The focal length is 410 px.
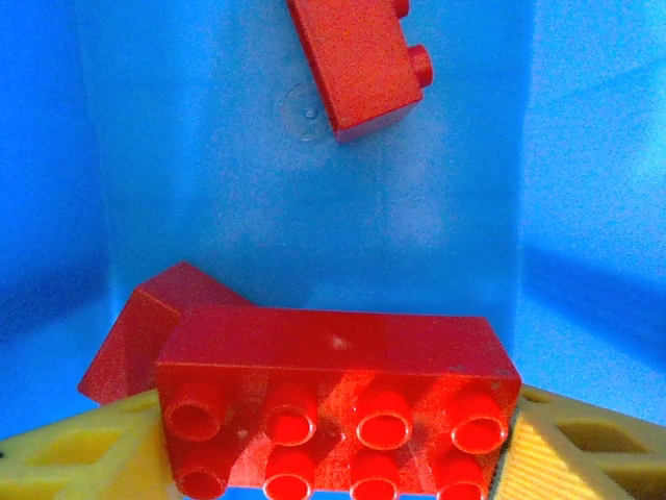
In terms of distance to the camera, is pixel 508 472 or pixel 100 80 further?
pixel 100 80

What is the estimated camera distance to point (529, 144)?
12.2 cm

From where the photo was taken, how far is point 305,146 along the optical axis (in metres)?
0.12

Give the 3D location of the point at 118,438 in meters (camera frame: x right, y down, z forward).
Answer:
(-0.035, 0.031, 0.068)

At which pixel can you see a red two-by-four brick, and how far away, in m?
(333, 365), 0.070 m

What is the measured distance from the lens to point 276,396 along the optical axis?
69mm

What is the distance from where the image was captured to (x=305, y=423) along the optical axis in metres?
0.07

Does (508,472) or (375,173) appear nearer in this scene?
(508,472)

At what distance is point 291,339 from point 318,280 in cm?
5.2

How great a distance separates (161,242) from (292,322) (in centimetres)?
6.7

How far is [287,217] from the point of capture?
125mm

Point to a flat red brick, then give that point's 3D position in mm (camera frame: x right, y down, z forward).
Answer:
[359, 63], at (8, -45, 98)

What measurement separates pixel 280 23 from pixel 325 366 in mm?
99

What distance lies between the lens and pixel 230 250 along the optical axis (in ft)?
0.42

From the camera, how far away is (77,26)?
4.67 inches

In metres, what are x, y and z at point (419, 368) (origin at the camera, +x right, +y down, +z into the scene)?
(0.016, 0.020, 0.070)

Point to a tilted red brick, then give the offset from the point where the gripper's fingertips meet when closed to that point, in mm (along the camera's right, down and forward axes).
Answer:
(135, 339), offset (-49, -13, 8)

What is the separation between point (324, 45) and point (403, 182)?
0.05 metres

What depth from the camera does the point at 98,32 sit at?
11.9 centimetres

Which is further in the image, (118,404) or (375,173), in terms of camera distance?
(375,173)
